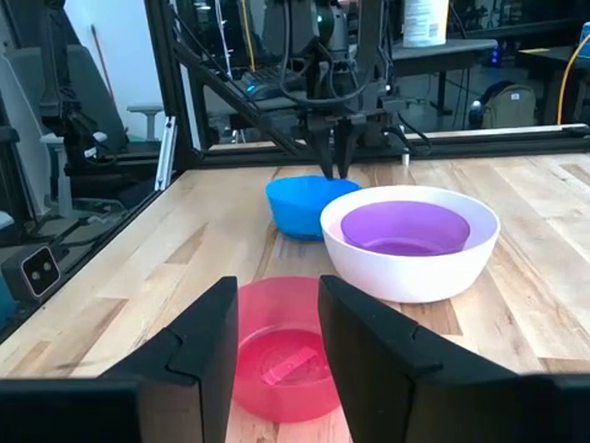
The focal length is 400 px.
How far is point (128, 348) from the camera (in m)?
0.347
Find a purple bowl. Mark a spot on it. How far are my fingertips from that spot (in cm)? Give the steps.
Where the fingertips would meet: at (281, 292), depth ≈ 10.9 cm
Purple bowl: at (405, 230), depth ≈ 44.3 cm
Ahead = object depth - fingertip depth = 44.3 - 10.9 = 33.4 cm
Right of the fingertips ≈ 16.9 cm
Down from the fingertips ≈ -1.1 cm
Distance = sqrt(ahead^2 + right^2 + down^2) = sqrt(33.4^2 + 16.9^2 + (-1.1)^2) = 37.4 cm
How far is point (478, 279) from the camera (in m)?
0.378
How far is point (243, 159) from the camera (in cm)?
79.3
